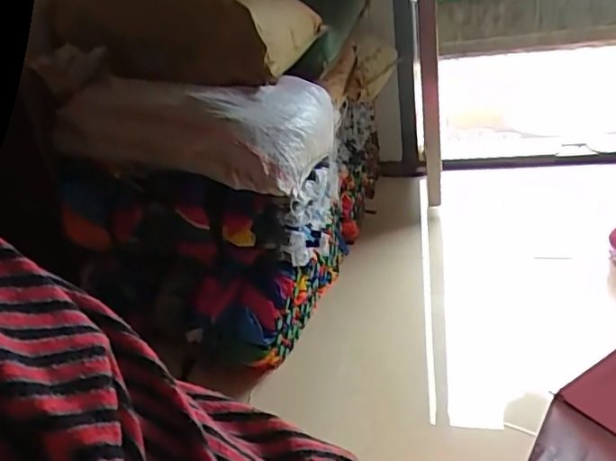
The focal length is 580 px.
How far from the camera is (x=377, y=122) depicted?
6.896 feet

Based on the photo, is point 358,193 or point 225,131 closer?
point 225,131

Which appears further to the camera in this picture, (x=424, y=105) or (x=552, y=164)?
(x=552, y=164)

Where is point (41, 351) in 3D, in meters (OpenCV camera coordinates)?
(-0.095, 0.043, 0.208)

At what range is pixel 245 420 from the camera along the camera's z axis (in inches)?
12.04

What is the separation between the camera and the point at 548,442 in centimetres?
48.0

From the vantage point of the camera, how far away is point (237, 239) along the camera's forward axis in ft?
4.13

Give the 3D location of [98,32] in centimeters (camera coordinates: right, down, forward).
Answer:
(-47.9, -45.2, 132.9)

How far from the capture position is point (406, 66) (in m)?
1.84

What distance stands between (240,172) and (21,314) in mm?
949

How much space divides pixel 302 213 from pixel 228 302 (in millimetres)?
252

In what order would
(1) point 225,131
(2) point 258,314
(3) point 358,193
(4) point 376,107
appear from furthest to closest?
(4) point 376,107 > (3) point 358,193 > (2) point 258,314 > (1) point 225,131

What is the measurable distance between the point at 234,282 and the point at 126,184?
35.1 centimetres

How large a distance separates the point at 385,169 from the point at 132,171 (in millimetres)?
1157

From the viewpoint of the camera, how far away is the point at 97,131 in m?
1.22

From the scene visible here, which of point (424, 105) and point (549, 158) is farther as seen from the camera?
point (549, 158)

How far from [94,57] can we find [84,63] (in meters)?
0.03

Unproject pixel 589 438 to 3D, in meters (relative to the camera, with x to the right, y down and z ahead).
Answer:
(0.234, 0.173, 0.484)

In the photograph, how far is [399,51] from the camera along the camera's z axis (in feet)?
5.93

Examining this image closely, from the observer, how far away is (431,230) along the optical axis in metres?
1.97

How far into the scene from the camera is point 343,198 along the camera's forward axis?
1.75m

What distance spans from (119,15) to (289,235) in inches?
25.96

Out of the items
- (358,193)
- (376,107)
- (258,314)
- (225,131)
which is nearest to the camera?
(225,131)
